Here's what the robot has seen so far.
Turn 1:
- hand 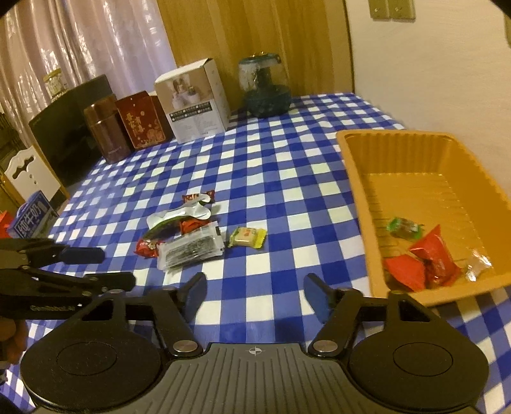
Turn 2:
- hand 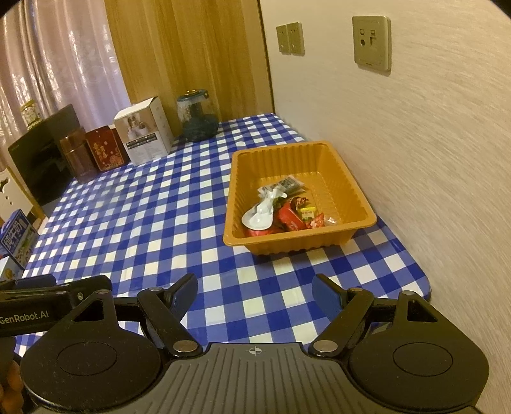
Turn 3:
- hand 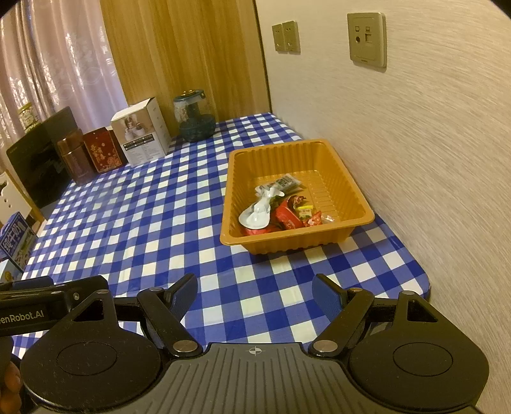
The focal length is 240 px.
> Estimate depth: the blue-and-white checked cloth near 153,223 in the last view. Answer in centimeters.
47.8
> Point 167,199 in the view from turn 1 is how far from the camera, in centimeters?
41.3
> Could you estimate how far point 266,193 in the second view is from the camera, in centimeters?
45.3
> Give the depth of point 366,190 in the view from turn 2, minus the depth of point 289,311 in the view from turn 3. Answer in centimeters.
12.9
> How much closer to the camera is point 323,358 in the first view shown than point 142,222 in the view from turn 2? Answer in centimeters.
43.7
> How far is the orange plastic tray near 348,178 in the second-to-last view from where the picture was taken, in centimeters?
38.1
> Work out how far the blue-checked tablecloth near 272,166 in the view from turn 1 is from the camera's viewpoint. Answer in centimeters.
40.9
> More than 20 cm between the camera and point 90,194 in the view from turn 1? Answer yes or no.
Yes.
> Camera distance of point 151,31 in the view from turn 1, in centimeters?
101.3
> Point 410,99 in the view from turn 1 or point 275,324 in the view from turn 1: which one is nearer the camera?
point 275,324 in the view from turn 1
